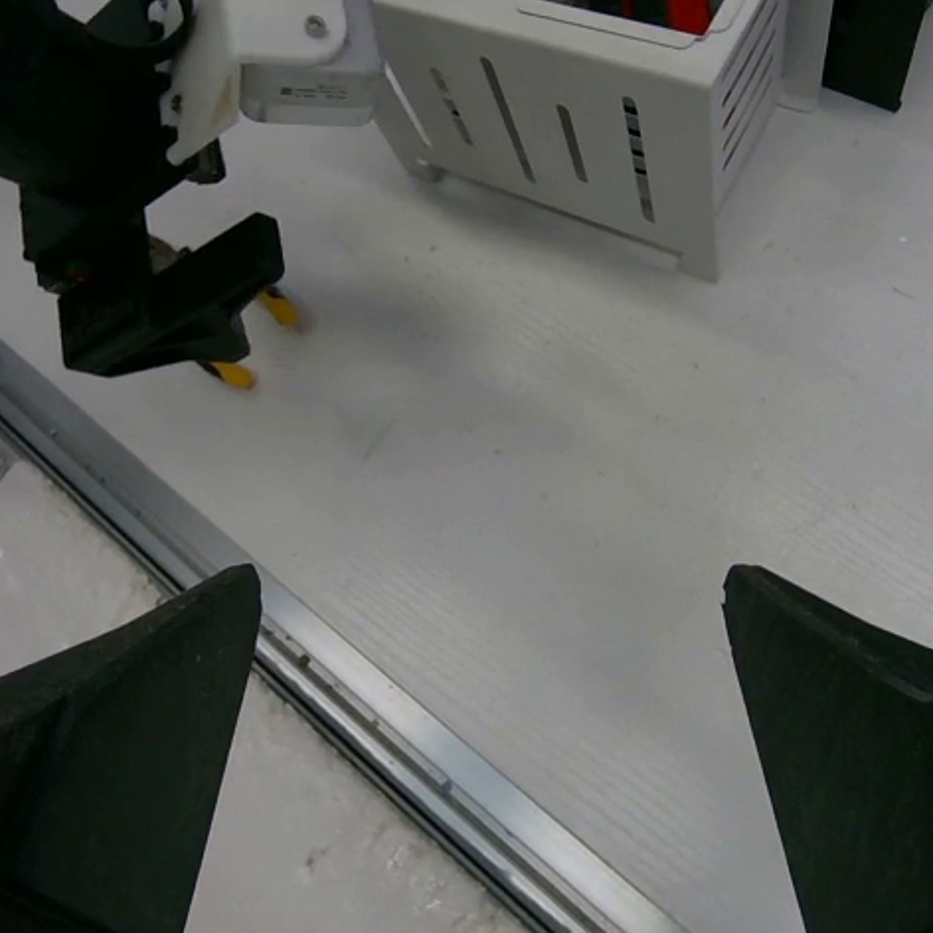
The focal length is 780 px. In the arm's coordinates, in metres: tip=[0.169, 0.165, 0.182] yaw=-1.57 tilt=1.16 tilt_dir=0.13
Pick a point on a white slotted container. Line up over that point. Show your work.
White slotted container: pixel (621, 123)
Where the gripper would land: (625, 651)
Offset right in the picture ≈ 0.023 m
Offset up in the picture ≈ 0.184 m
Picture right, in the arm's axes = (cos(yaw), sin(yaw)) = (cos(-1.57), sin(-1.57)) = (0.001, -1.000)
Picture up, in the arm's axes = (-sin(yaw), cos(yaw)) = (1.000, 0.001)
Move = offset right * picture right + offset up * picture up = 0.023 * (0.001, -1.000) + 0.184 * (1.000, 0.001) = (0.184, -0.023) m
New position = tip + move = (0.169, 0.165) + (0.184, -0.023) = (0.353, 0.142) m
Length of the move = sqrt(0.184^2 + (-0.023)^2) = 0.185 m
Lined up already (within 0.02 m)? 0.185 >= 0.02, so no
